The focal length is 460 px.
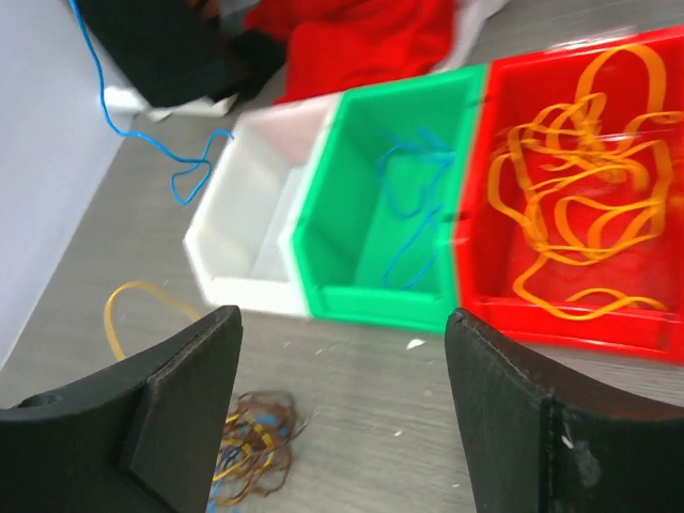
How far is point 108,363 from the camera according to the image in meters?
0.506

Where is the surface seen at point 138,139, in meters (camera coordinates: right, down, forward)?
(-0.317, -0.182, 0.724)

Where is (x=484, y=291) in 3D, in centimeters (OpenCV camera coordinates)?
(8.7, 2.1, 28.1)

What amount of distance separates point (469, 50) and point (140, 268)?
437 mm

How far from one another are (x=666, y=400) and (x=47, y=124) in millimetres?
872

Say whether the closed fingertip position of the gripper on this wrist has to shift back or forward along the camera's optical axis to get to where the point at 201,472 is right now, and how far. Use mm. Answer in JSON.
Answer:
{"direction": "back", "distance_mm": 37}

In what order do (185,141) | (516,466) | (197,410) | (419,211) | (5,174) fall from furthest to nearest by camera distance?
1. (5,174)
2. (185,141)
3. (419,211)
4. (197,410)
5. (516,466)

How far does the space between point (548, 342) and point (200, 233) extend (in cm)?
28.8

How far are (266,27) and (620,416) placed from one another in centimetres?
68.3

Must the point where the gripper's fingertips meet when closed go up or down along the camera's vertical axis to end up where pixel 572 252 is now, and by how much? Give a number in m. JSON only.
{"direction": "up", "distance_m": 0.022}

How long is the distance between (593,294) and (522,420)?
232 mm

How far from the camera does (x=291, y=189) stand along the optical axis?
0.482m

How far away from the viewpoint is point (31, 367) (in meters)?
0.583

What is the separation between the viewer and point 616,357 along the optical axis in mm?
264

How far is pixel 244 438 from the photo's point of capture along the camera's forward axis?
348mm

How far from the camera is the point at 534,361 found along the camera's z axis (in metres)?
0.096

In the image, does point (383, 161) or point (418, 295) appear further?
point (383, 161)

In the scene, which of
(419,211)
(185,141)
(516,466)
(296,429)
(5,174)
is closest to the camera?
(516,466)

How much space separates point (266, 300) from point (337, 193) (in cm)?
10.3

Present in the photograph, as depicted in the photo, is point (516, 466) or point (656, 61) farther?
point (656, 61)

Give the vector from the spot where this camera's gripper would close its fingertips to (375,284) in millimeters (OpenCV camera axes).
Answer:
(28, 3, 223)

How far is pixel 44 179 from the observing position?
29.39 inches

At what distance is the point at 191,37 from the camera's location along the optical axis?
364 mm

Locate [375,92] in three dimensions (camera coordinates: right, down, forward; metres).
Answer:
(0.026, -0.127, 0.359)

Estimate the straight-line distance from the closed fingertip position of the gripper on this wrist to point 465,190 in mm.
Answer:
157

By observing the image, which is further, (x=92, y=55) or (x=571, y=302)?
(x=92, y=55)

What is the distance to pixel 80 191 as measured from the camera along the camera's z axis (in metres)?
0.795
